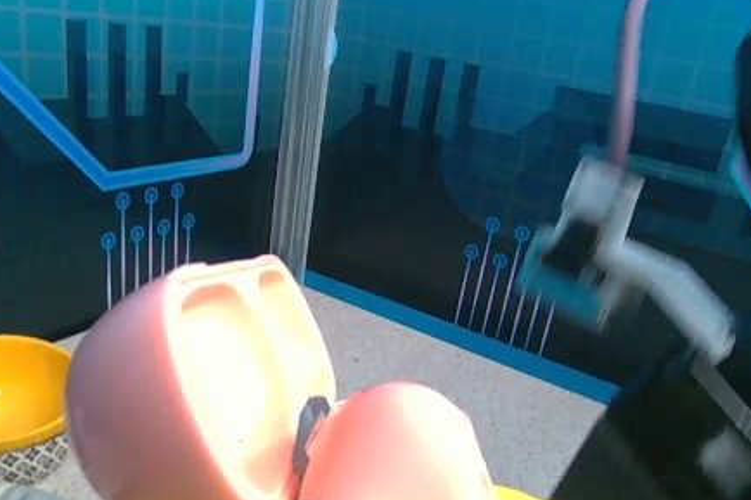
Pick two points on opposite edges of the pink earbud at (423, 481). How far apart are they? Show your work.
Real span ≈ 1.5 cm
Edges: (306, 474), (489, 486)
Span in the image = √((489 − 306)² + (486 − 474)²) = 183 px
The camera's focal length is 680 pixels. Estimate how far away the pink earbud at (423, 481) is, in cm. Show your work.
Depth = focal length × real span ÷ span in the image = 680 × 1.5 ÷ 183 = 5.6 cm
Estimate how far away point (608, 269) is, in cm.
23.1
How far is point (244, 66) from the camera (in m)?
0.769
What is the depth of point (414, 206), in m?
0.827
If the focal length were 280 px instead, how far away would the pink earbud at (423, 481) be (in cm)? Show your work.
Depth = focal length × real span ÷ span in the image = 280 × 1.5 ÷ 183 = 2.3 cm
